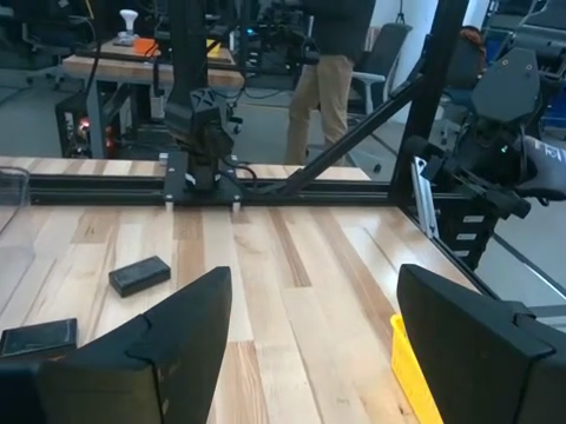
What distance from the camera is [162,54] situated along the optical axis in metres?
1.94

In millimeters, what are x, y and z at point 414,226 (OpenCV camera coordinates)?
(233, 26, 675)

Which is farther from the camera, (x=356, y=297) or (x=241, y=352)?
(x=356, y=297)

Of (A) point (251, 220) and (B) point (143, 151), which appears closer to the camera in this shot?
(A) point (251, 220)

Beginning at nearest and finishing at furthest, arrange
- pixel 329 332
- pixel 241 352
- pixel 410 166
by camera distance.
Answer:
1. pixel 241 352
2. pixel 329 332
3. pixel 410 166

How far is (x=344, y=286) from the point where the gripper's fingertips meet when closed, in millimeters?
404

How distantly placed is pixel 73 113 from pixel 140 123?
1.917ft

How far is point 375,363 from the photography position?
39.0cm

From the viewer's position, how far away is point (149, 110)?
2.86m

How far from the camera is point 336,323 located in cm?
43.7

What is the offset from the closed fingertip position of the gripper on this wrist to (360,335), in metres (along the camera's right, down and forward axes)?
(0.075, 0.118, 0.315)

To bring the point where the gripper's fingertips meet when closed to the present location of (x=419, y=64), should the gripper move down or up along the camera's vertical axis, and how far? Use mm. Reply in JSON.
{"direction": "up", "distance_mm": 259}

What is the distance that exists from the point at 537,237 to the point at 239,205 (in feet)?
8.66

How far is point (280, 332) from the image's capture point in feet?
1.36

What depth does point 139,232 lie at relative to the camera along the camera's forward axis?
0.55m

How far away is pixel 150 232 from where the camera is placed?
1.828 ft

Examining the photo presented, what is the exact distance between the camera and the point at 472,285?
529mm

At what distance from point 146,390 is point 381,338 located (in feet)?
1.34

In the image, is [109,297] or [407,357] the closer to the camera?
[407,357]

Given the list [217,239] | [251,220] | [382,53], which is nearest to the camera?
[217,239]

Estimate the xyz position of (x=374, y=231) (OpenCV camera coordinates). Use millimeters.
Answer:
(153, 33, 640)

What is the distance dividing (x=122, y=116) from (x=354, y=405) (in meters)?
2.84

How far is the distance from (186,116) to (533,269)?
2.26 m

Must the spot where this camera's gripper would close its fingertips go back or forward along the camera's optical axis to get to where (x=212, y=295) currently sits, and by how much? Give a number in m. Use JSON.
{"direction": "back", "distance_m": 0.025}

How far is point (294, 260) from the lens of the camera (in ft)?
1.77

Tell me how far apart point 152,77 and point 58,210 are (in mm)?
1394

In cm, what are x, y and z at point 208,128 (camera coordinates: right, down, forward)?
(-11.2, -12.4, 57.4)
